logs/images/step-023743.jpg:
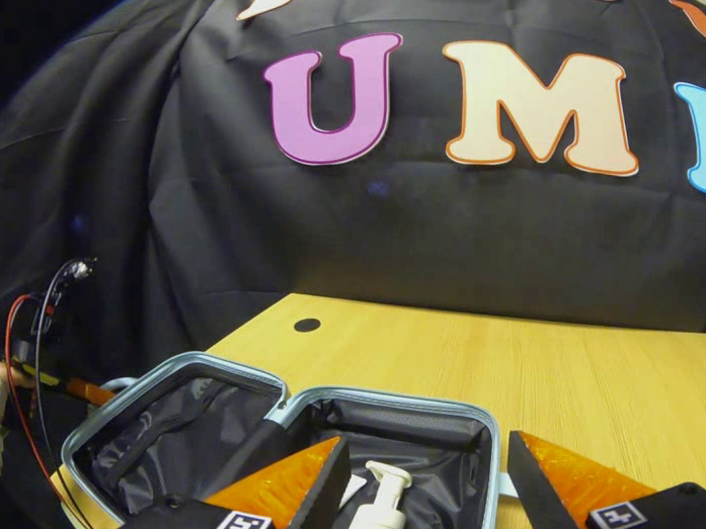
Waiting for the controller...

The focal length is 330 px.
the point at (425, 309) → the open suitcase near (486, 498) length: 53 centimeters
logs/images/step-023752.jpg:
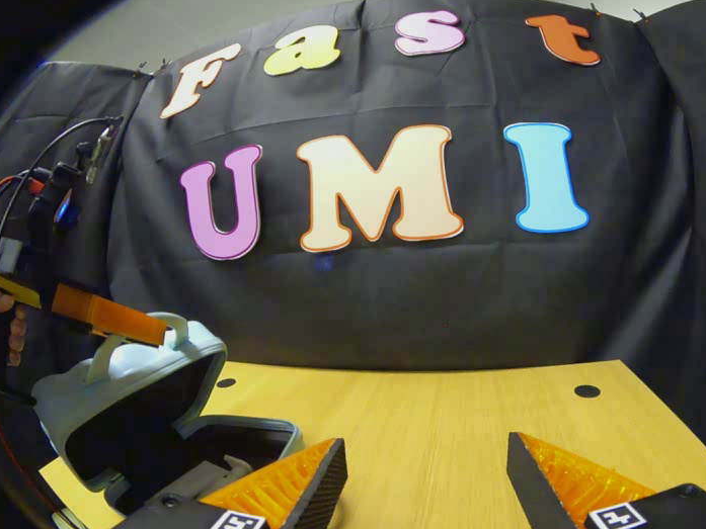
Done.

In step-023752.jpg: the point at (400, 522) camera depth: 28 centimeters
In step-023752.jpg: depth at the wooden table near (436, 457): 42 centimeters
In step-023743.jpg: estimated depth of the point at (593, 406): 33 centimeters
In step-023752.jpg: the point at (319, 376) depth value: 80 centimeters
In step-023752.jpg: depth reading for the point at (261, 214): 81 centimeters
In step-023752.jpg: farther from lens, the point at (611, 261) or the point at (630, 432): the point at (611, 261)
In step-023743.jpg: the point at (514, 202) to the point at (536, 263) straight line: 15 centimeters
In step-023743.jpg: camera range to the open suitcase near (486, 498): 19 centimeters
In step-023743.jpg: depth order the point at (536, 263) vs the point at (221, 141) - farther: the point at (221, 141)
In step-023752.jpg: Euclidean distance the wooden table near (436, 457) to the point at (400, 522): 16 centimeters
